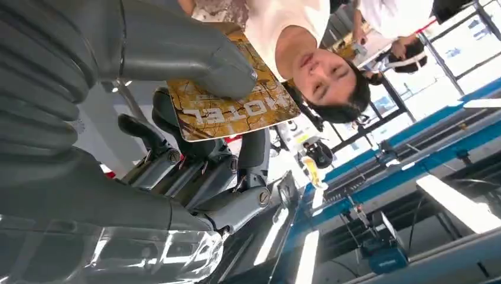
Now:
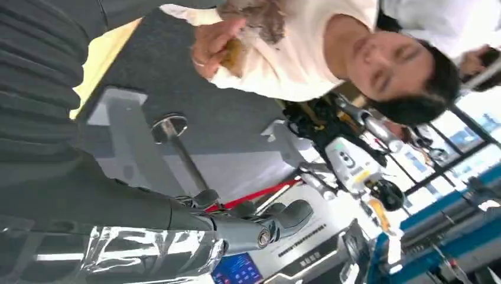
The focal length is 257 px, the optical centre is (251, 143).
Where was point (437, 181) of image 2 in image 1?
[360, 140]
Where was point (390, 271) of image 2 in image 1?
[313, 214]
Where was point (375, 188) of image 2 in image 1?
[311, 149]
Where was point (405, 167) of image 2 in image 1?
[337, 127]
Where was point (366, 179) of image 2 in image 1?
[305, 141]
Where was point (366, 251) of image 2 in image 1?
[296, 198]
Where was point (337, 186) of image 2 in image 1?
[279, 144]
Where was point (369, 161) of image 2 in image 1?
[309, 127]
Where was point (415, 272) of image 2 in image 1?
[331, 214]
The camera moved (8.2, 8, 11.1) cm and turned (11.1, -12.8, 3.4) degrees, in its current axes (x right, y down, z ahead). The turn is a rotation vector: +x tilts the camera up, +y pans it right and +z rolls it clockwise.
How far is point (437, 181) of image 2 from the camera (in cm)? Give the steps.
In image 1: (360, 140)
Lens distortion: small
With the camera's turn undone = (360, 140) rotated by (-11.1, 12.8, -3.4) degrees = (440, 184)
Parallax in x = 440 - 437 = 3 px, too small to triangulate
Depth by eye: about 485.5 cm
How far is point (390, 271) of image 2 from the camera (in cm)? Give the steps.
In image 1: (313, 214)
Lens distortion: small
With the camera's turn undone = (313, 214) rotated by (-11.1, 12.8, -3.4) degrees = (393, 275)
Parallax in y = 275 - 271 = 4 px, too small to triangulate
Depth by eye: about 356.6 cm
